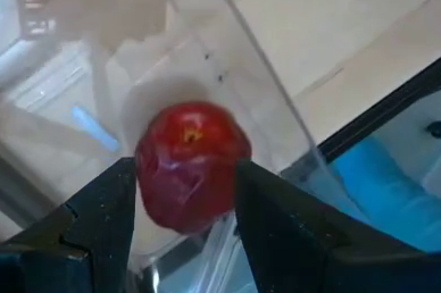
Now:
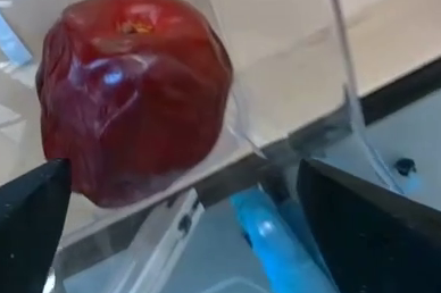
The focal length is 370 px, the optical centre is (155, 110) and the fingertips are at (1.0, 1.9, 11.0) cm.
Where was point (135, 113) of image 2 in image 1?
[200, 190]
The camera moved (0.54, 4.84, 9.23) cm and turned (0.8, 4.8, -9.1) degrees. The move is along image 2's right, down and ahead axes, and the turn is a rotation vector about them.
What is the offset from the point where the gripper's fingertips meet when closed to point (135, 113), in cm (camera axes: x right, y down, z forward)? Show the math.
In image 1: (200, 190)
Lens distortion: small
Corrected for the turn = (200, 190) rotated by (-0.8, -4.8, 9.1) degrees = (155, 199)
Disparity in y = 199 - 113 = 86 px
Pixels from centre = 199 - 110 = 89 px
Depth = (focal length * move down - pixels from centre * move ahead) / disparity = (370 * 4.84 - 89 * 9.23) / 86 = (1790.8 - 821.47) / 86 = 969.33 / 86 = 11.3 cm
Right of the camera = (x - centre x) * depth / focal length = (135 - 155) * 11.3 / 370 = -0.6 cm
Down from the camera = (y - centre y) * depth / focal length = (113 - 110) * 11.3 / 370 = 0.1 cm
From the fingertips = (right, down, depth) - fingertips = (-0.6, 0.1, 11.3) - (1.0, 1.9, 11.0) = (-1.6, -1.8, 0.3) cm
Between the fingers? maybe
